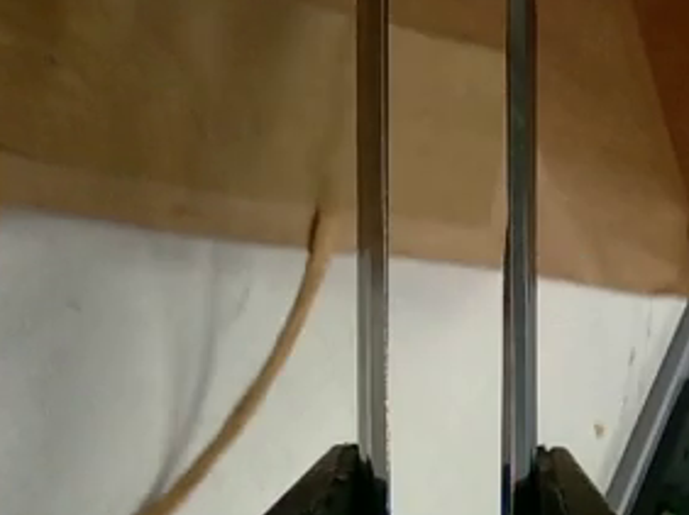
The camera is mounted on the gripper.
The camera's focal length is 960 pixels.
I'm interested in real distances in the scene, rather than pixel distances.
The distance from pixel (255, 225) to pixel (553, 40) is 10.5 cm.
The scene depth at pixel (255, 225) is 20.4 cm.
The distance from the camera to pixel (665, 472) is 45.6 cm.
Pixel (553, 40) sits 25.7 cm from the camera.
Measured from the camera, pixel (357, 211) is 21.5 cm away.
